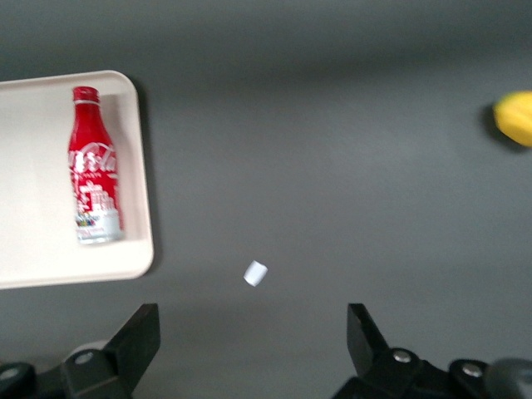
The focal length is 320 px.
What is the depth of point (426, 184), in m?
0.411
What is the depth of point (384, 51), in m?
0.410
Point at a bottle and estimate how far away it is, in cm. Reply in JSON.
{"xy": [91, 149], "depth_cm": 38.7}
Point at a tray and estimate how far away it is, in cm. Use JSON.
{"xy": [41, 253], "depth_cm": 42.4}
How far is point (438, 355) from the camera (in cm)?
41.3
